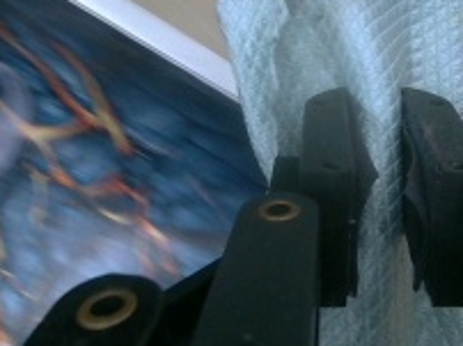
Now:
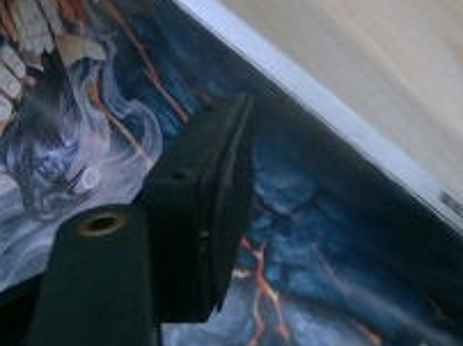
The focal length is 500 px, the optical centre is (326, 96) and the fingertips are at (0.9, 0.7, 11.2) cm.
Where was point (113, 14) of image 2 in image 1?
out of view
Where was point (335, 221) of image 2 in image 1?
[210, 152]
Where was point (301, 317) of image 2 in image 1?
[188, 252]
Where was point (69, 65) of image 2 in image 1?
out of view
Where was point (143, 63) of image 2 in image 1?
out of view
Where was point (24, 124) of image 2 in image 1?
out of view
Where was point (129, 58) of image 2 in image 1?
out of view
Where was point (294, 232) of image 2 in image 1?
[171, 169]
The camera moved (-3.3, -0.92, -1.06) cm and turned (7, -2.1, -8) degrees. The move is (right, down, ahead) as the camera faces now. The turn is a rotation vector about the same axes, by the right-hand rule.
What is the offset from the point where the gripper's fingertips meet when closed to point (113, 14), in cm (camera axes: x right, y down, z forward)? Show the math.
In image 1: out of view, so can't triangulate
Depth by eye ≈ 14.9 cm
Right of the camera = (x - centre x) × depth / focal length = (113 - 326) × 14.9 / 500 = -6.3 cm
Down from the camera = (y - centre y) × depth / focal length = (14 - 96) × 14.9 / 500 = -2.4 cm
Offset = (right, down, depth) - fingertips = (-6.3, -2.4, 14.9) - (0.9, 0.7, 11.2) = (-7.2, -3.1, 3.7) cm
Between the fingers? no
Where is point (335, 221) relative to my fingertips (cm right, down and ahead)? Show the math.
In image 1: (210, 152)
Lens distortion: small
Without the rotation = (210, 152) rotated by (-7, 2.1, 8) degrees = (216, 198)
Shift in x = 216 - 335 = -119 px
Pixels from centre = 216 - 326 = -110 px
Depth = (focal length × move right - pixels from centre × move ahead) / shift = (500 × (-3.3) - (-110) × (-1.06)) / (-119) = (-1650 - 116.6) / (-119) = -1766.6 / (-119) = 14.8 cm
Right of the camera = (x - centre x) × depth / focal length = (335 - 326) × 14.8 / 500 = 0.3 cm
Down from the camera = (y - centre y) × depth / focal length = (221 - 96) × 14.8 / 500 = 3.7 cm
Offset = (right, down, depth) - fingertips = (0.3, 3.7, 14.8) - (0.9, 0.7, 11.2) = (-0.6, 3.0, 3.6) cm
Between the fingers? no
